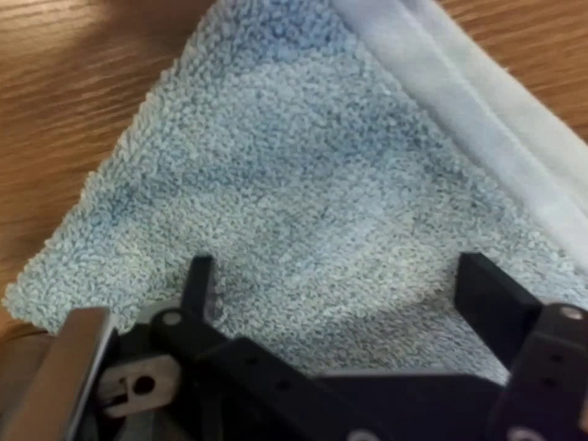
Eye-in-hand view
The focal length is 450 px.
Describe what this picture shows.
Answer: A light blue-grey terry cloth with a pale smooth border lies on a brown wood-grain surface, with parts of a black gripper at the bottom of the view.
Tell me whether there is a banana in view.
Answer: No, there is no banana in view.
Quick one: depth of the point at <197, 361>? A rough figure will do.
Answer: ~96 mm
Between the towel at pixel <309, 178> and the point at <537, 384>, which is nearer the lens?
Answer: the point at <537, 384>
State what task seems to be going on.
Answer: Handling or folding a cloth.
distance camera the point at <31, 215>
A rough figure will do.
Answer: ~173 mm
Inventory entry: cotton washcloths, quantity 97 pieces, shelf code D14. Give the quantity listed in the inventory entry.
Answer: The listed quantity is 97 pieces.
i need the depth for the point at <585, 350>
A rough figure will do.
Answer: ~102 mm
